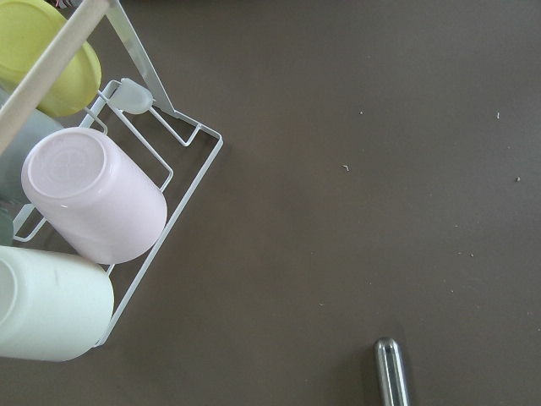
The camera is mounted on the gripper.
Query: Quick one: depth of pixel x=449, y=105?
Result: Around 42.0 centimeters.
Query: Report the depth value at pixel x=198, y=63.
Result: It's about 42.4 centimeters away.
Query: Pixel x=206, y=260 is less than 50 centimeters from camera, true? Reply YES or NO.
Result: YES
